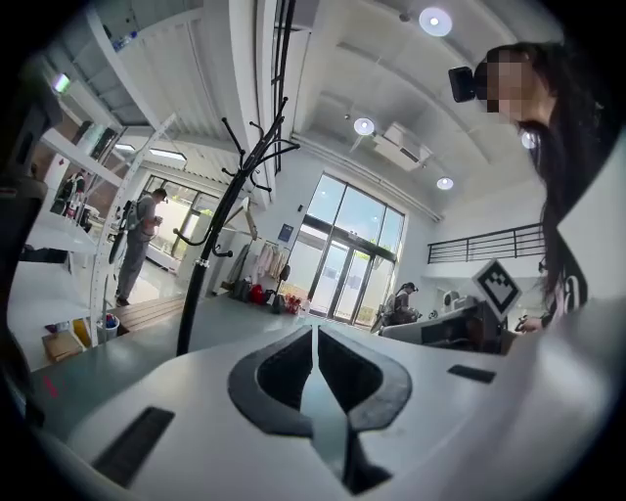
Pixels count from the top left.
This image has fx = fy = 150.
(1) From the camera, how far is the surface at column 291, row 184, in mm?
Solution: 4135 millimeters or so.
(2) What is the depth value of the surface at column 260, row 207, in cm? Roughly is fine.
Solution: It's about 388 centimeters away.
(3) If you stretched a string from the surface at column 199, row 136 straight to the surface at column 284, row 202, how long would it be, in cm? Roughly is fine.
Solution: I get 260 centimeters.
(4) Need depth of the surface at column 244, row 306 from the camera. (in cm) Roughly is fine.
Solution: About 286 centimeters.
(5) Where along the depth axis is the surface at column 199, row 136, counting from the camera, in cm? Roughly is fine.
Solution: I'd say 187 centimeters.
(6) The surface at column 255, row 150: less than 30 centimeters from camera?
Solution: No.
